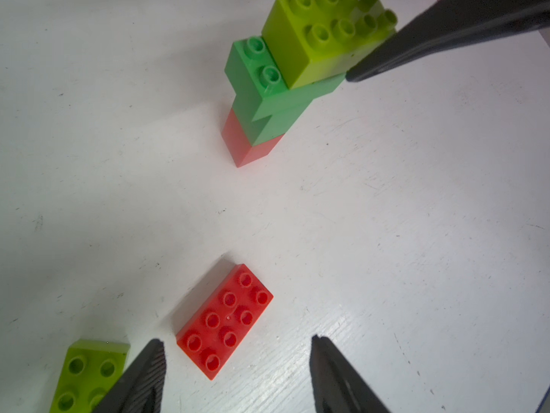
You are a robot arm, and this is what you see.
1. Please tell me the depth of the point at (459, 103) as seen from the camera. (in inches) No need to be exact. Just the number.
14
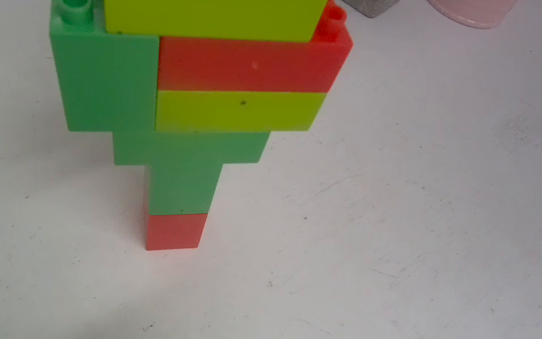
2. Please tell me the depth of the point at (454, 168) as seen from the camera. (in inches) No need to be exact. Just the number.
13
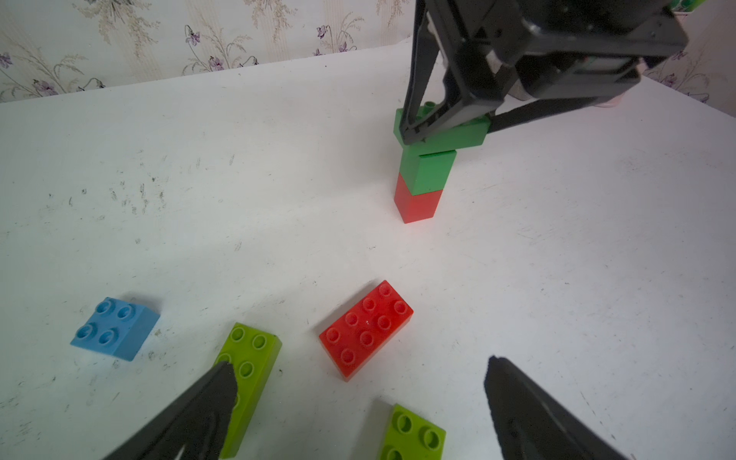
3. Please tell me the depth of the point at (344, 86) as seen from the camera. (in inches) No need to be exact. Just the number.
16
